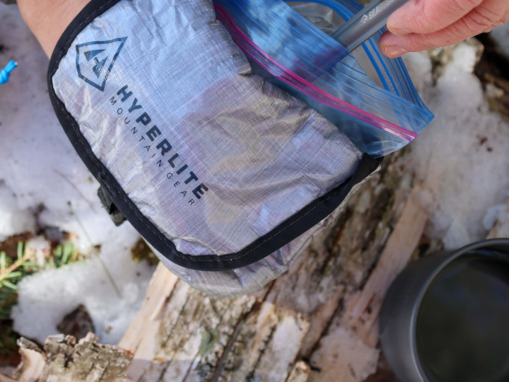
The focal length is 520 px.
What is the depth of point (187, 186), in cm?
31.9
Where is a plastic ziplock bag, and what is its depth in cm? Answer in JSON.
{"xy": [320, 59], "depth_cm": 32.6}
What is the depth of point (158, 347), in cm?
42.5
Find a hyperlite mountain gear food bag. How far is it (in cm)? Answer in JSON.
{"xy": [196, 131], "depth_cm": 31.4}
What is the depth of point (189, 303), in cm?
43.2
